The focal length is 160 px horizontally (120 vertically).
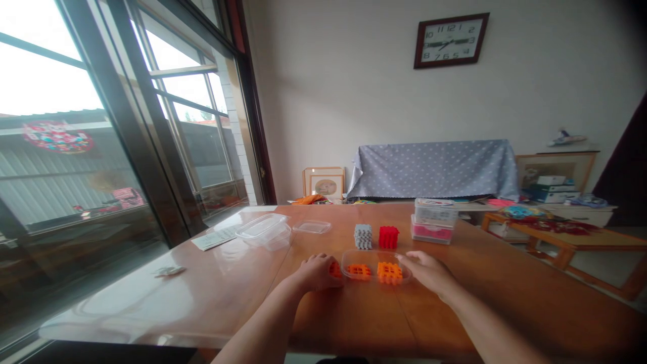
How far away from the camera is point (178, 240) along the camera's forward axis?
0.866 metres

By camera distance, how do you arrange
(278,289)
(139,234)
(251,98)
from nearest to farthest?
(278,289) < (139,234) < (251,98)

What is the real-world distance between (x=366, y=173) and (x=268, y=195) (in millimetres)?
1112

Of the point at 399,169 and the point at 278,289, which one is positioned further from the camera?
the point at 399,169

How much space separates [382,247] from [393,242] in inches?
1.81

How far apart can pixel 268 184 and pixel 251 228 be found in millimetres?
1263

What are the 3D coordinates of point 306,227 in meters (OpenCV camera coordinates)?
(-0.083, 0.242, 0.727)

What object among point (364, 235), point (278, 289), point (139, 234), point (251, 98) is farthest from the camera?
point (251, 98)

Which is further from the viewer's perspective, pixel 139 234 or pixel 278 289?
pixel 139 234

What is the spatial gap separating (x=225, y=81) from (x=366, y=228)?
6.283 feet

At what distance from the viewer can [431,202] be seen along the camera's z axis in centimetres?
55.8

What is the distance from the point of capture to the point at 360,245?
21.66 inches

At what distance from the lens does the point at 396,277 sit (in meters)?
0.386

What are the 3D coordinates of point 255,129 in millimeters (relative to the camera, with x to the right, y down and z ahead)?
(-656, -710, 1518)

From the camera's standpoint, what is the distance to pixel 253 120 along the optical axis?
1.486 meters

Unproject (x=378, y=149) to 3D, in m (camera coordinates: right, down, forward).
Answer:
(0.507, -0.460, 1.517)

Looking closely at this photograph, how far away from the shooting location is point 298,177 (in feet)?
6.442

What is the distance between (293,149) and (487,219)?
6.905ft

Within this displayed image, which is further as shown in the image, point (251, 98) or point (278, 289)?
point (251, 98)

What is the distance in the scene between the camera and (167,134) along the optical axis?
77.8cm

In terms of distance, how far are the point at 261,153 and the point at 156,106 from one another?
0.891 meters

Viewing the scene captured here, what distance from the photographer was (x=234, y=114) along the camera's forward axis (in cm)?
152.9

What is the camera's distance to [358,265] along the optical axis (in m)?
0.460
